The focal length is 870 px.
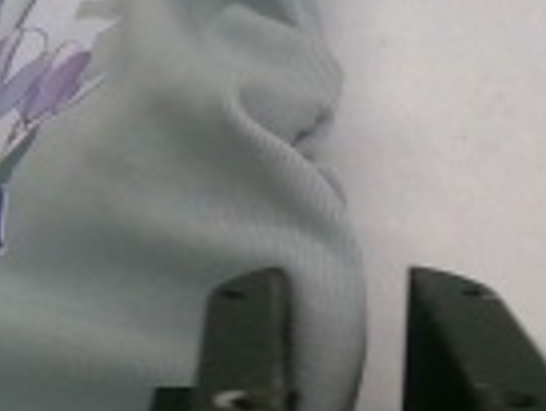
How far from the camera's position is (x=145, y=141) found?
0.15 meters

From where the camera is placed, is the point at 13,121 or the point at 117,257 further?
the point at 13,121

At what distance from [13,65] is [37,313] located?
0.223 feet

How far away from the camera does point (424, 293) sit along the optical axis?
0.315 feet

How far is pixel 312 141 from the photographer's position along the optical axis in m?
0.15

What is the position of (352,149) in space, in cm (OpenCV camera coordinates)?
(1.4, -1.0, 15.5)

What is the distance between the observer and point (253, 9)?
16.9 centimetres

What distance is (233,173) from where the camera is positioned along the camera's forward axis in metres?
0.13

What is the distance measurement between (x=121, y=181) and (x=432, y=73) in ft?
0.20

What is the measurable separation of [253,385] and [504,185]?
3.07 inches

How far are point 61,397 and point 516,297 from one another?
0.07 m

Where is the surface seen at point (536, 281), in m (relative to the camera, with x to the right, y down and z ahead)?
(0.039, 0.012, 0.130)

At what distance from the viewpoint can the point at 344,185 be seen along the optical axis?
15.0cm

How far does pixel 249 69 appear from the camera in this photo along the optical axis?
149mm

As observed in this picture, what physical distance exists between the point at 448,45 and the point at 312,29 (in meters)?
0.03

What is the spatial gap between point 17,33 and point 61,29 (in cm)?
1.2

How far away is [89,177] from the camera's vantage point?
5.89 inches

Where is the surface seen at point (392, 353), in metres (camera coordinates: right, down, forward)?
(0.016, 0.020, 0.114)

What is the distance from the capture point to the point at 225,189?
0.433 ft
